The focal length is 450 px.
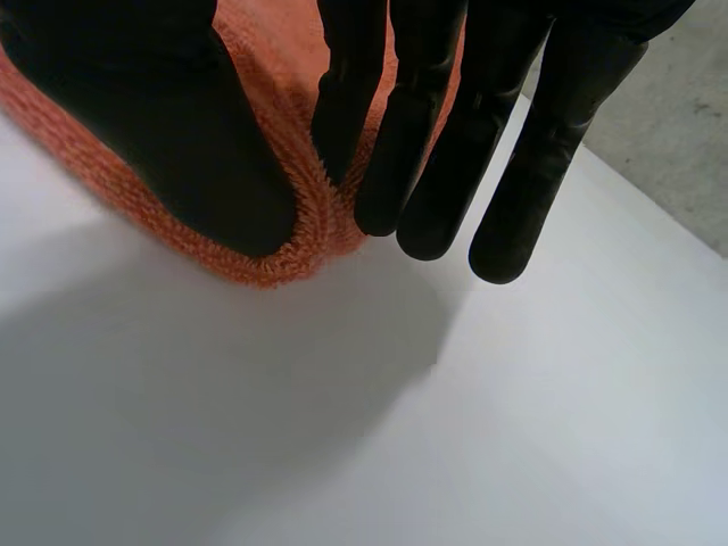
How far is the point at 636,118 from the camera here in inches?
21.55

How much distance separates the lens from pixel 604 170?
0.553 metres

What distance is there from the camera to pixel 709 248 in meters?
0.548

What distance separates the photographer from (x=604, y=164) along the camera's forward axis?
568 millimetres

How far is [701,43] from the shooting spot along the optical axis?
493 millimetres

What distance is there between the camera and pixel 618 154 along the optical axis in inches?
22.47

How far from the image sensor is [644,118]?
544 millimetres

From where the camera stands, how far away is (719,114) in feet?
1.667

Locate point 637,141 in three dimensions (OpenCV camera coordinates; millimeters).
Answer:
(347, -160, 555)

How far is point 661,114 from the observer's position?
1.751ft
